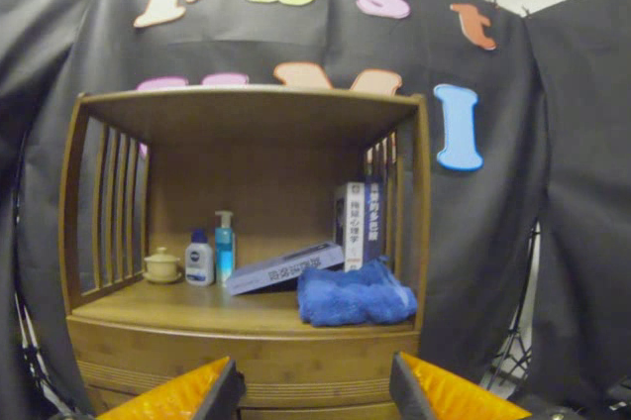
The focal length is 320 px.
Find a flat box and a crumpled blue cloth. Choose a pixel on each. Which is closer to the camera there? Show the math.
Flat box: at (282, 268), depth ≈ 65.1 cm
Crumpled blue cloth: at (356, 294), depth ≈ 45.6 cm
Depths: 45.6 < 65.1
Closer: crumpled blue cloth
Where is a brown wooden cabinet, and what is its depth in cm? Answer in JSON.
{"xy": [246, 344], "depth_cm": 41.9}
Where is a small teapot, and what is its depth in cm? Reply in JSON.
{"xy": [161, 265], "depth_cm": 66.0}
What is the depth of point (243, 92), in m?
0.443
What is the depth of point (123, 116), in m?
0.492
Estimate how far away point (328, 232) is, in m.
0.809
